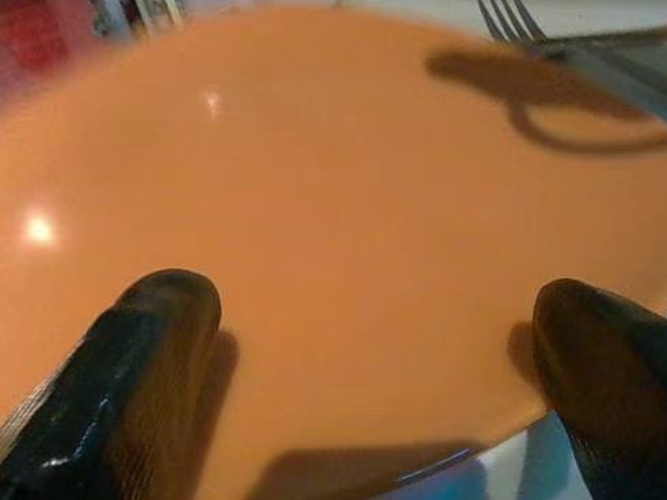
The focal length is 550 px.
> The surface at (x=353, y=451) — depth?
0.092 m
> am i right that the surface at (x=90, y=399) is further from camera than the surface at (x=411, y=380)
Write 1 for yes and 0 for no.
0
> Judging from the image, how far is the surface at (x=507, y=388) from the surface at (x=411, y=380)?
0.018 m
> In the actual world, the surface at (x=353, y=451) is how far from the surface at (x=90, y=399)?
0.046 m
